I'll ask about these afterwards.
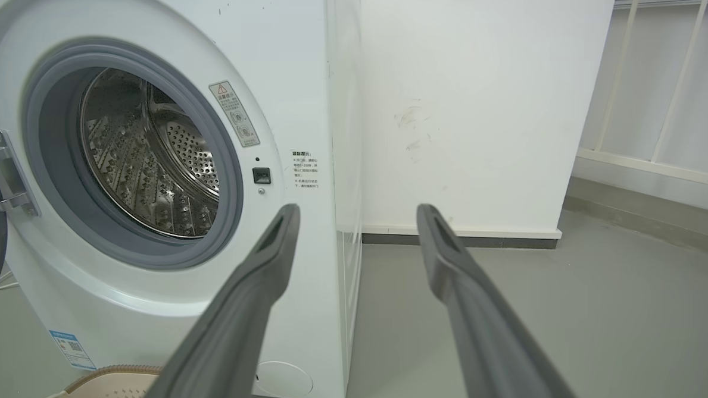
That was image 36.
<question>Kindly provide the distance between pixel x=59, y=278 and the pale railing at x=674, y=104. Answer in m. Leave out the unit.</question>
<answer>1.99</answer>
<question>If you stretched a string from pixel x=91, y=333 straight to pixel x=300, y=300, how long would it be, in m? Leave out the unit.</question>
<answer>0.45</answer>
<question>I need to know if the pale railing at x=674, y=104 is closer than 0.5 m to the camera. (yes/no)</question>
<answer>No.</answer>
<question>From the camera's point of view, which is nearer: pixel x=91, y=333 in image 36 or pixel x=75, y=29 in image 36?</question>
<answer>pixel x=75, y=29 in image 36</answer>
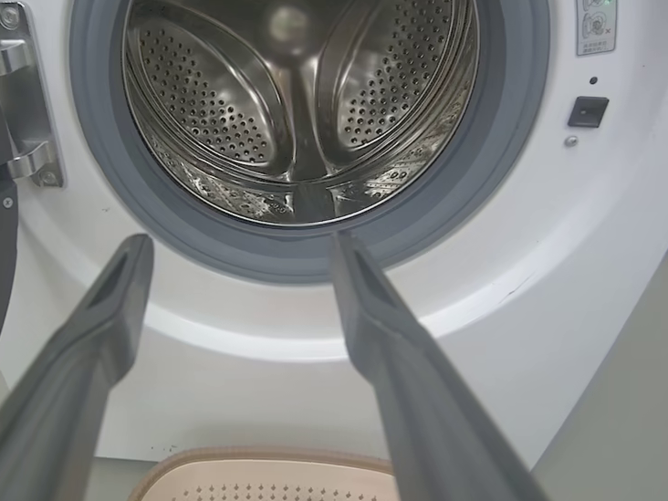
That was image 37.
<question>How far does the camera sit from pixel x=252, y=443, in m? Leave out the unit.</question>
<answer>0.53</answer>
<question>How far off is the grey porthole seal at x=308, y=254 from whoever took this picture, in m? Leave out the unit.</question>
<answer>0.42</answer>
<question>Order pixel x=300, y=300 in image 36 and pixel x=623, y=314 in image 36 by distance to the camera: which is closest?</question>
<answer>pixel x=300, y=300 in image 36</answer>
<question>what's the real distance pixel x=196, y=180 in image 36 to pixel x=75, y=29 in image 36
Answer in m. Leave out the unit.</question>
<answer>0.43</answer>
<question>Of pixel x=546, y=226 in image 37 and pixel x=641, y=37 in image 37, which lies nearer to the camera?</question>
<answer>pixel x=641, y=37 in image 37</answer>
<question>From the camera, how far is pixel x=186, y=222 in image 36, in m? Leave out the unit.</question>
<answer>0.62</answer>
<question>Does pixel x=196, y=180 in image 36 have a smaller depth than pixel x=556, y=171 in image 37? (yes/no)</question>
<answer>No.</answer>
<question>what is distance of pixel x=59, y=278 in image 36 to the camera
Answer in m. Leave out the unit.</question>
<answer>0.49</answer>
